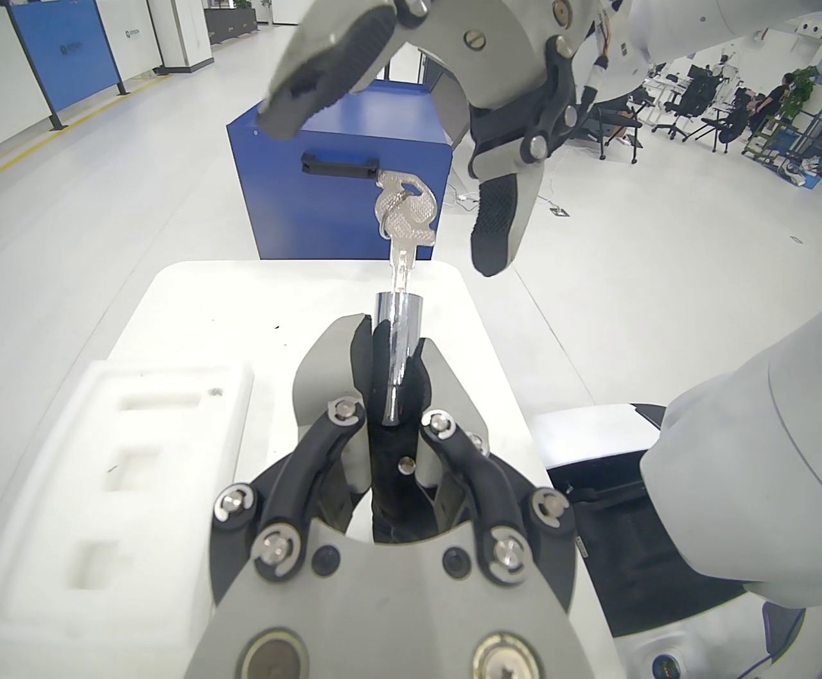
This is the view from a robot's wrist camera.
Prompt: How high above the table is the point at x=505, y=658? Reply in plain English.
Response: Relative to the table, the height of the point at x=505, y=658 is 30.9 cm.

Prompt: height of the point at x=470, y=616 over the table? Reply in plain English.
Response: Measured up from the table, the point at x=470, y=616 is at 30.7 cm.

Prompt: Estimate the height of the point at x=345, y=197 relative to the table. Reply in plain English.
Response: Measured up from the table, the point at x=345, y=197 is at 11.0 cm.

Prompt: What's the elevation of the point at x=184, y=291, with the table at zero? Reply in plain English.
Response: Measured up from the table, the point at x=184, y=291 is at 0.0 cm.

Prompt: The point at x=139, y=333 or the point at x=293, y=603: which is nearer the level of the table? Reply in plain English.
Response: The one that's lower is the point at x=139, y=333.

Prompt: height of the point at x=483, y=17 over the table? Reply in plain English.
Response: Measured up from the table, the point at x=483, y=17 is at 37.7 cm.

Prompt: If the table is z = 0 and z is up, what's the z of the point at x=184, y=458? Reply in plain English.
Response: The point at x=184, y=458 is 2.9 cm above the table.

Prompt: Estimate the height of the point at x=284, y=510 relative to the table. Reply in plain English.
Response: Relative to the table, the height of the point at x=284, y=510 is 30.0 cm.

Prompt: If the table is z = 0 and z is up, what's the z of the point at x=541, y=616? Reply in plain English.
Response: Relative to the table, the height of the point at x=541, y=616 is 30.8 cm.

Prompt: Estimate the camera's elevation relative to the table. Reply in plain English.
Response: The lens's height over the table is 37.2 cm.

